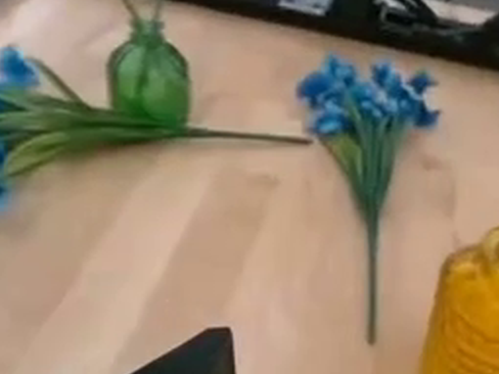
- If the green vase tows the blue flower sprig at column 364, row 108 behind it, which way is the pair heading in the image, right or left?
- Left
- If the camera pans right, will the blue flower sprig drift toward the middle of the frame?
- Yes
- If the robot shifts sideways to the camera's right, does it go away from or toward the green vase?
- Away from
